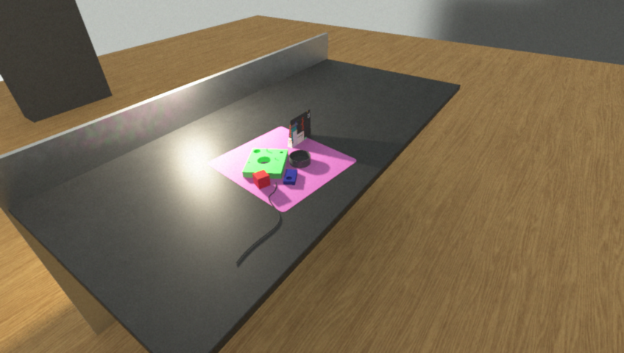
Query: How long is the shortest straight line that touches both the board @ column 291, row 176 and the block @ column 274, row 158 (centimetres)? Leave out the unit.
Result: 1.0
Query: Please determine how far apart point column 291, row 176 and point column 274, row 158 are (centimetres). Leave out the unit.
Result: 10.9
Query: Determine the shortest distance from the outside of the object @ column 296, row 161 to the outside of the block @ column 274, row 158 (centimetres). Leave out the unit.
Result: 1.2
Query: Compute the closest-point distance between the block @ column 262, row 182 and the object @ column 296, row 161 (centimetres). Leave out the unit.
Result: 10.8
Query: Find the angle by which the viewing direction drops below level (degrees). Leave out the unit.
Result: 36
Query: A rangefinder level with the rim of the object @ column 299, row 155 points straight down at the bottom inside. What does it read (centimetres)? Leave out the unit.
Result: 2.5
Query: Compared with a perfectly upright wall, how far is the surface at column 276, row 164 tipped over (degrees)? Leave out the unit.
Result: 90
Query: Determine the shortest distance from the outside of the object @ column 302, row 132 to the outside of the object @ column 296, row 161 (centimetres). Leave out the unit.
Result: 6.2
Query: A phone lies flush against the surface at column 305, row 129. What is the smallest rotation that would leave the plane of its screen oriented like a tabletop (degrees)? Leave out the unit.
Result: 90
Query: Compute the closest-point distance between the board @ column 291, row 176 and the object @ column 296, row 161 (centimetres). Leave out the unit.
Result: 2.6
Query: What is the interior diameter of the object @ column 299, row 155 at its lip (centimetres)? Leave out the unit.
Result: 7.1
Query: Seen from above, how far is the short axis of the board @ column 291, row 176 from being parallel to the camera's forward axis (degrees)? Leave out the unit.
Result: 85
